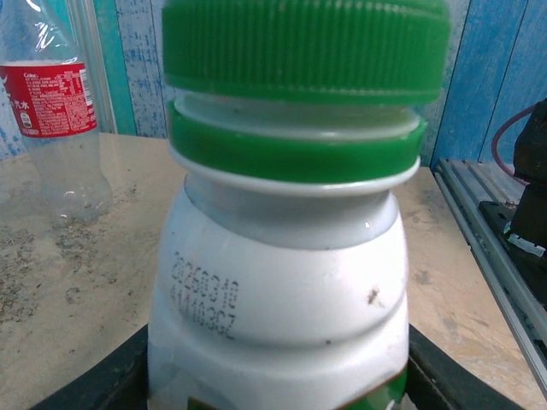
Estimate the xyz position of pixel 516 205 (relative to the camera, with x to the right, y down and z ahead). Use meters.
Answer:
(0.322, 0.000, 0.440)

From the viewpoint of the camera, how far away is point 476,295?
0.962 ft

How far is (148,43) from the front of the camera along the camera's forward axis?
2.232ft

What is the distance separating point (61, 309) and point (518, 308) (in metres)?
0.386

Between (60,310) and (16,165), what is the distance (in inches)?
15.56

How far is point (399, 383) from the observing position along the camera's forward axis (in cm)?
6.3

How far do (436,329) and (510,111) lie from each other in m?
0.500

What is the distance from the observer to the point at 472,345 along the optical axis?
245mm

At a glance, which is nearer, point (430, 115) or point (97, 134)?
point (97, 134)

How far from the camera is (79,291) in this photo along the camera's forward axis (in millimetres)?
282

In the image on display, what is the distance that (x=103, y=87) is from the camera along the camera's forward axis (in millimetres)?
730

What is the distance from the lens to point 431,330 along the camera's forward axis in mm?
257

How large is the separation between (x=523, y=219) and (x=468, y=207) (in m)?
0.115

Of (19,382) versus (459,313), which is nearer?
(19,382)

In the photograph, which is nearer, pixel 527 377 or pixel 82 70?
pixel 527 377

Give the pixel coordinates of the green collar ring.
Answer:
(291, 154)

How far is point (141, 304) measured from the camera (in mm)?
272

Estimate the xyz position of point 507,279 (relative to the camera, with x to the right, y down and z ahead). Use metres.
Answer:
(0.227, 0.073, 0.323)
